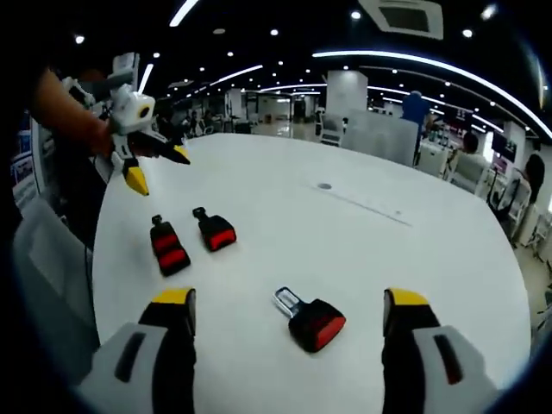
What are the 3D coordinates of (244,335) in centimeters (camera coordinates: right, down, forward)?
(-4.3, 13.9, 16.5)

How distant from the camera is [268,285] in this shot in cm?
22.8

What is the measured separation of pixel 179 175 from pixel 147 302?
544mm

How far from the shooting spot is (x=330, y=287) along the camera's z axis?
22.4 cm

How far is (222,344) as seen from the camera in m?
0.152

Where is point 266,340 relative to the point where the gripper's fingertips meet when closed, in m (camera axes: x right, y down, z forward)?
(-0.022, 0.079, 0.037)

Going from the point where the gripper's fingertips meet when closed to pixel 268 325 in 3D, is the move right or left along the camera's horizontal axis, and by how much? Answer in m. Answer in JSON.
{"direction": "left", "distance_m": 0.021}

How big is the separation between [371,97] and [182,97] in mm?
6948

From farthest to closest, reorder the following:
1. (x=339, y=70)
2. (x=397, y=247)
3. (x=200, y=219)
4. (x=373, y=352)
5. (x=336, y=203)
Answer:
(x=339, y=70) > (x=336, y=203) > (x=200, y=219) > (x=397, y=247) > (x=373, y=352)

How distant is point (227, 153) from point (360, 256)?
32.50 inches

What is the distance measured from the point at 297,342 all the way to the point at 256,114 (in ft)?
22.019

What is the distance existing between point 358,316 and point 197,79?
734.0cm

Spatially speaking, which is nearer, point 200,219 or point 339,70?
point 200,219

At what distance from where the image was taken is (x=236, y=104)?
568.9 centimetres

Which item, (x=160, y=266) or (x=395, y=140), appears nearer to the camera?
(x=160, y=266)

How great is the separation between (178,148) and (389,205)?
499 millimetres

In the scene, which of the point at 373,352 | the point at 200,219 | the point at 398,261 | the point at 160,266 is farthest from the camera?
the point at 200,219

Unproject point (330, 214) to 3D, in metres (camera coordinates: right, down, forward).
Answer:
(0.101, 0.006, 0.380)

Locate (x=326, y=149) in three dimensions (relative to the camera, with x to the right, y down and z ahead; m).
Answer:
(0.239, -0.342, 0.951)

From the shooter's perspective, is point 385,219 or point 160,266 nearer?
point 160,266

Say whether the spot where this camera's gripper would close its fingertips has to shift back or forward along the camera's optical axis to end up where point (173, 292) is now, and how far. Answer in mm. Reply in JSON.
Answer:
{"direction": "back", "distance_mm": 35}

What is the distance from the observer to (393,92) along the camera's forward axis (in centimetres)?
452.2

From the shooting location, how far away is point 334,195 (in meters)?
0.461

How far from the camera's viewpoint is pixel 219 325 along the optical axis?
0.567 ft

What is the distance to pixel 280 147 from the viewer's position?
3.155 feet

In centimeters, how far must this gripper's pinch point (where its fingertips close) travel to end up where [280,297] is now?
9.4

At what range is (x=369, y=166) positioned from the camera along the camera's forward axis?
70.6cm
